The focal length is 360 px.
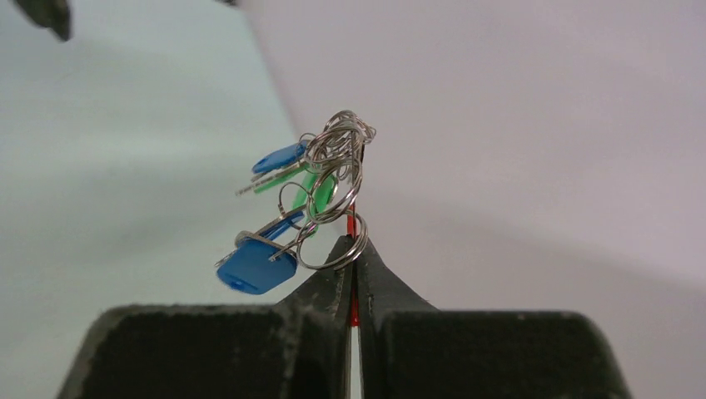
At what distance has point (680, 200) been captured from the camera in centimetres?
46.2

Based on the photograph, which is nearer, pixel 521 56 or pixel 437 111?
pixel 521 56

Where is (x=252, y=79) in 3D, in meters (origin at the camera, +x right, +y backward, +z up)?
(-0.200, -0.690, 0.236)

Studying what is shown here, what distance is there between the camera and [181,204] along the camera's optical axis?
455mm

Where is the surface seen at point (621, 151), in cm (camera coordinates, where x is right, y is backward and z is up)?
(36.5, -48.7, 6.8)

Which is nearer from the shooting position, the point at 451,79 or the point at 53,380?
the point at 53,380

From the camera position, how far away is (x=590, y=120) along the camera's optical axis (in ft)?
1.640

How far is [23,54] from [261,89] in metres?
0.365

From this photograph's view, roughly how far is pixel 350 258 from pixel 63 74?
47.2cm

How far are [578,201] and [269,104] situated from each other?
559 millimetres

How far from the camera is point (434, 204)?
0.618 m

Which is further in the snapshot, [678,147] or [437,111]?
[437,111]

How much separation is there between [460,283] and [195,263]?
1.377 ft

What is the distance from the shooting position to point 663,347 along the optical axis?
488 mm

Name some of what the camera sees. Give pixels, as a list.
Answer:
- keys [252,266]
- keyring [337,150]

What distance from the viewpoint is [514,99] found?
54.2 cm

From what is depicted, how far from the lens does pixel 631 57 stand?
18.53 inches

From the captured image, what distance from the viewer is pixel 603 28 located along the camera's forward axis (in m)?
0.481
